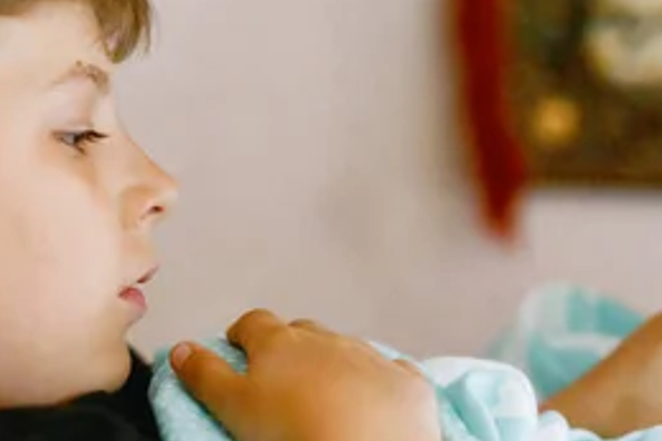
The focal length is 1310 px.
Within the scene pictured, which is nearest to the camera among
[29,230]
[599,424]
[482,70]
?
[29,230]

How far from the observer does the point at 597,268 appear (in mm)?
1654

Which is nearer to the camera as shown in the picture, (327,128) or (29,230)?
(29,230)

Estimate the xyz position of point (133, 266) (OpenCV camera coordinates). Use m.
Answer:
(-0.11, 0.02, 0.70)

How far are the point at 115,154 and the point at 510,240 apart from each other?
1.01 m

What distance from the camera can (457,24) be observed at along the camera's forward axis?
5.28 ft

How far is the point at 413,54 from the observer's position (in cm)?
162

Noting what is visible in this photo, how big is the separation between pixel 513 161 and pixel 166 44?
1.48ft

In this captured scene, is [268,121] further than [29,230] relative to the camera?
Yes

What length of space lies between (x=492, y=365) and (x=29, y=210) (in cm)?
27

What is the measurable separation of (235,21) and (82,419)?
3.60 ft

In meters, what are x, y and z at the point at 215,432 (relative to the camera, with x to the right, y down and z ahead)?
(-0.06, 0.10, 0.64)

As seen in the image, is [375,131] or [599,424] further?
[375,131]

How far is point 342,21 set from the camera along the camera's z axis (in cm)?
162

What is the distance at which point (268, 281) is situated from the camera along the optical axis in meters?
1.66

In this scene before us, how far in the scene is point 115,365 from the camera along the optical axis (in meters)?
0.69

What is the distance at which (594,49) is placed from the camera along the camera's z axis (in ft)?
5.23

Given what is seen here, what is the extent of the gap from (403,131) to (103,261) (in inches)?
39.2

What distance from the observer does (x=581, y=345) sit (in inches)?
41.3

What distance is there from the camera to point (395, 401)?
62cm

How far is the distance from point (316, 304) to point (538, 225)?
29cm

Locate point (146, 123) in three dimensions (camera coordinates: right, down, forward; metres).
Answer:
(-0.23, -0.12, 1.62)

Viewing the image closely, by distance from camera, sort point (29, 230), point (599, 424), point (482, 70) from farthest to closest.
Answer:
point (482, 70) > point (599, 424) > point (29, 230)
